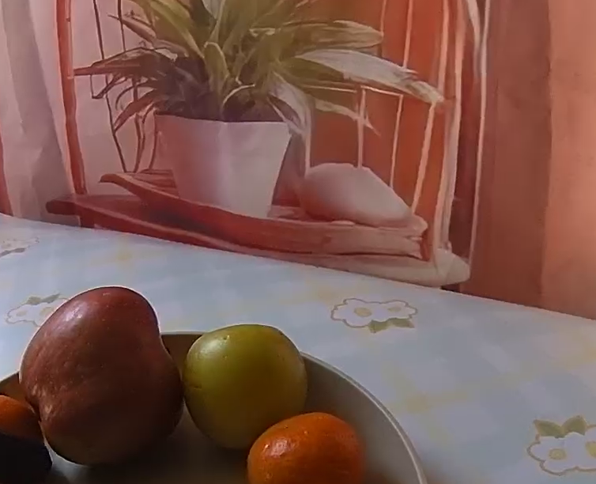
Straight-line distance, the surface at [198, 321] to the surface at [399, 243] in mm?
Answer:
200mm
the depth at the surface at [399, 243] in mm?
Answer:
459mm
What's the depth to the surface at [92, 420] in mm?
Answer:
186mm
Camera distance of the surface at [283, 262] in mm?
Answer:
387mm
